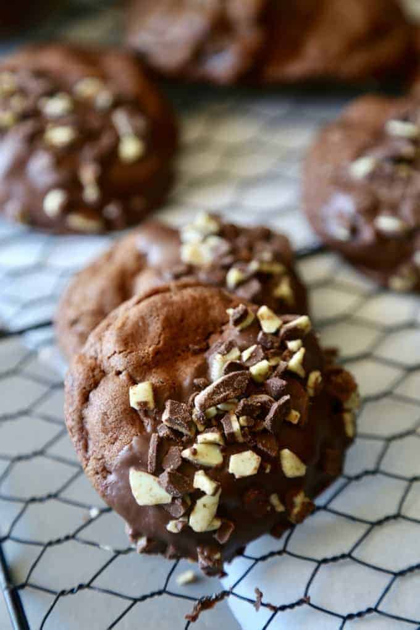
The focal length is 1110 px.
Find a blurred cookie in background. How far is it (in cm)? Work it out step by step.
Pixel: (182, 260)
Edges: (65, 293), (291, 251)
Apparent size = √((291 − 65)² + (293 − 251)²) = 230 px
Real size ≈ 6.3 cm
Depth = focal length × real size ÷ apparent size = 1110 × 6.3 ÷ 230 = 30.4 cm
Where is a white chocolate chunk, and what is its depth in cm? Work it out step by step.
Pixel: (204, 512)
Edges: (193, 530), (219, 490)
Apparent size = √((219 − 193)² + (530 − 490)²) = 48 px
Real size ≈ 1.1 cm
Depth = focal length × real size ÷ apparent size = 1110 × 1.1 ÷ 48 = 25.4 cm
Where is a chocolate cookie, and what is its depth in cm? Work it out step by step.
Pixel: (206, 420)
Edges: (70, 368), (340, 471)
Apparent size = √((340 − 70)² + (471 − 368)²) = 289 px
Real size ≈ 6.7 cm
Depth = focal length × real size ÷ apparent size = 1110 × 6.7 ÷ 289 = 25.7 cm
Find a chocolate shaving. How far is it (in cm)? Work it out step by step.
Pixel: (222, 390)
Edges: (195, 406), (250, 375)
Apparent size = √((250 − 195)² + (406 − 375)²) = 63 px
Real size ≈ 1.4 cm
Depth = focal length × real size ÷ apparent size = 1110 × 1.4 ÷ 63 = 24.7 cm
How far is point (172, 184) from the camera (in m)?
0.384
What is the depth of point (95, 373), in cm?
26.2
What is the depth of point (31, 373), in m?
0.321
